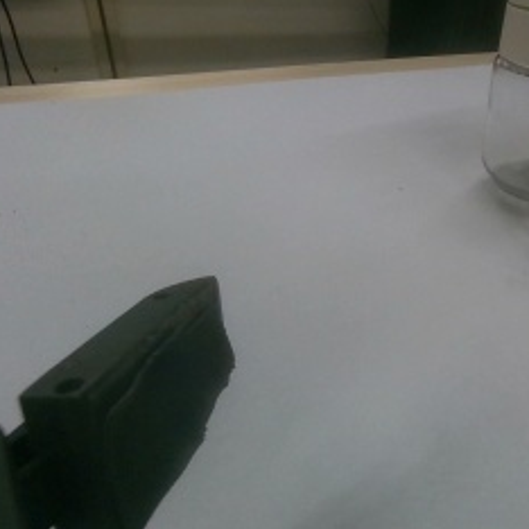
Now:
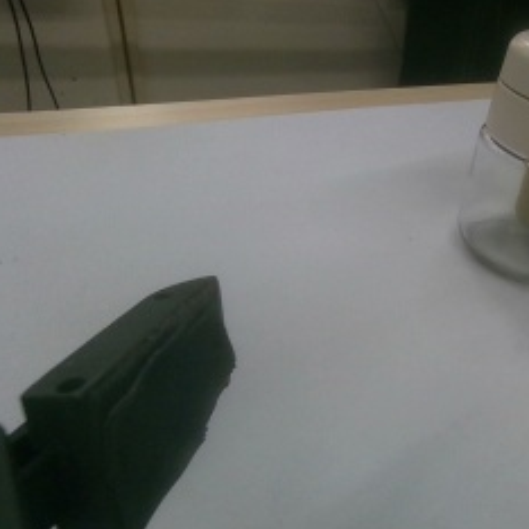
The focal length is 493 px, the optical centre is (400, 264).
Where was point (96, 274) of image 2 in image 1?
[94, 224]
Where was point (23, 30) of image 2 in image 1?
[1, 20]
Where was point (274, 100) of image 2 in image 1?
[261, 72]
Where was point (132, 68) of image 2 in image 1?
[114, 58]
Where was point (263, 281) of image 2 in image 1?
[258, 227]
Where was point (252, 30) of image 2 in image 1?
[234, 16]
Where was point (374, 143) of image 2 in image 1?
[362, 106]
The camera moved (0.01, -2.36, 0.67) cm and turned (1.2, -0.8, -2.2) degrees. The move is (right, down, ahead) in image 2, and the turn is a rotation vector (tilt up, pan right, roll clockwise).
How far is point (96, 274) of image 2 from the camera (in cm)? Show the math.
Match in image 1: (94, 224)
Lens distortion: small
Without the rotation = (94, 224) rotated by (-1.2, 0.8, 2.2) degrees = (106, 223)
Shift in y = 223 - 274 = -51 px
Pixels from centre = 223 - 264 = -41 px
Depth = (focal length × move down - pixels from centre × move ahead) / shift = (493 × (-2.36) - (-41) × 0.67) / (-51) = (-1163.48 - (-27.47)) / (-51) = -1136.01 / (-51) = 22.3 cm
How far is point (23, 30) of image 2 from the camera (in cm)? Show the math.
Match in image 1: (1, 20)
Lens distortion: small
Without the rotation = (1, 20) rotated by (-1.2, 0.8, 2.2) degrees = (25, 21)
Shift in y = 21 - 30 = -9 px, too small to triangulate
Depth by eye ≈ 110.9 cm
